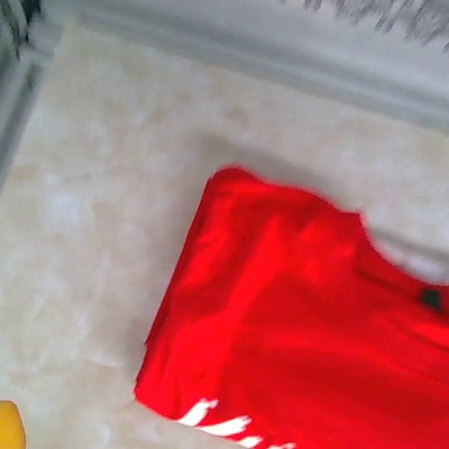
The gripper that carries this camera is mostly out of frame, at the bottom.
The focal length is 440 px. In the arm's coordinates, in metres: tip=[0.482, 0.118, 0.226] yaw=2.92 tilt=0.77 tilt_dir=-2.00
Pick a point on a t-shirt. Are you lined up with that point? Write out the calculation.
T-shirt: at (336, 363)
Spot straight below the gripper: (183, 409)
Offset right in the picture ≈ 0.091 m
Offset up in the picture ≈ 0.028 m
Picture right, in the arm's axes = (cos(yaw), sin(yaw)) = (cos(2.92), sin(2.92)) = (-0.976, 0.220)
Picture up, in the arm's axes = (-sin(yaw), cos(yaw)) = (-0.220, -0.976)
Move = offset right × picture right + offset up × picture up = 0.091 × (-0.976, 0.220) + 0.028 × (-0.220, -0.976) = (-0.095, -0.007) m
New position = tip + move = (0.482, 0.118) + (-0.095, -0.007) = (0.387, 0.111) m
Distance to move = √((-0.095)² + (-0.007)²) = 0.095 m
Lined up (within 0.02 m)? 0.095 ≥ 0.02, so no
